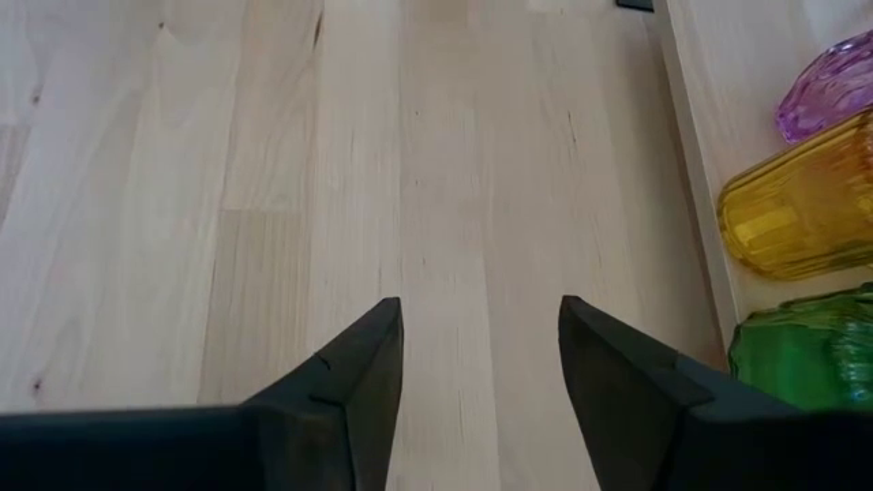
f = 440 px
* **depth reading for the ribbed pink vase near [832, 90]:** 22.9 cm
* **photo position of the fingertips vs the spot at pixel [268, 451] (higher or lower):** Higher
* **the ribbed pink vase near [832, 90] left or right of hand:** Right
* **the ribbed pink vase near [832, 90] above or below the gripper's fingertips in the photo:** Above
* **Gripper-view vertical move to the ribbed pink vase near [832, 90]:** Up
